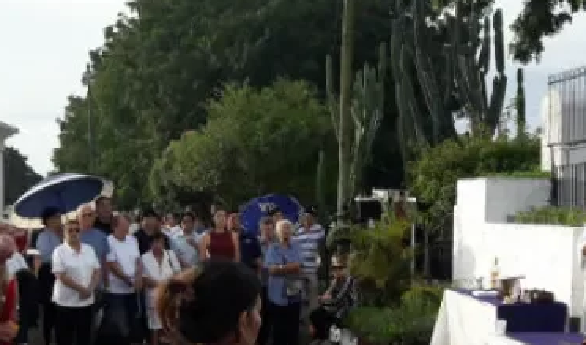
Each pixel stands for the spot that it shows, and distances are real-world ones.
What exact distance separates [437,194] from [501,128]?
501cm

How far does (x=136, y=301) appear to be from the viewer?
507 inches

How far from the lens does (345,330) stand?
536 inches

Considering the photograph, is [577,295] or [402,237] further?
[402,237]

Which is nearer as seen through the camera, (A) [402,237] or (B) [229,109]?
(A) [402,237]

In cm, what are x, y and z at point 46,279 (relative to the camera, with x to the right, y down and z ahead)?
(-296, 128, 1250)

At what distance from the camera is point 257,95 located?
103 feet

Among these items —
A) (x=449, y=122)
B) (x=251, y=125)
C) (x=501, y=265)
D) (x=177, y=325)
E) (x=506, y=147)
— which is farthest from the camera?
(x=251, y=125)

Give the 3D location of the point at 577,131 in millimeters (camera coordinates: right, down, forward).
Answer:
(3765, -533, 14372)

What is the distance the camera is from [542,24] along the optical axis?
832 inches

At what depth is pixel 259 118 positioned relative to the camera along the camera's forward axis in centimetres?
2939

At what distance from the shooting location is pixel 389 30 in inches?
1433

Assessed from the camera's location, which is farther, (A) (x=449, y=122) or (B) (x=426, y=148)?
(A) (x=449, y=122)

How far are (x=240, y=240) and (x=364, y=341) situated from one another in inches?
84.2

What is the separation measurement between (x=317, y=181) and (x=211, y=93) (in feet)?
42.7

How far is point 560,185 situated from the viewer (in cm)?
1420

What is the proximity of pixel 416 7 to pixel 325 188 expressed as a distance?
228 inches

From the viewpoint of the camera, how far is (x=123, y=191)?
4417 cm

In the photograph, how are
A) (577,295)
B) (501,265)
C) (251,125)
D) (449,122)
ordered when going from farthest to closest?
(251,125) > (449,122) > (501,265) > (577,295)

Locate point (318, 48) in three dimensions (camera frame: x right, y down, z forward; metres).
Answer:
(0.91, -4.42, 38.21)

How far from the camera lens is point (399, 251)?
13641 millimetres

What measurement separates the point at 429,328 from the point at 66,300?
3999 millimetres

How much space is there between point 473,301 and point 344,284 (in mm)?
4414
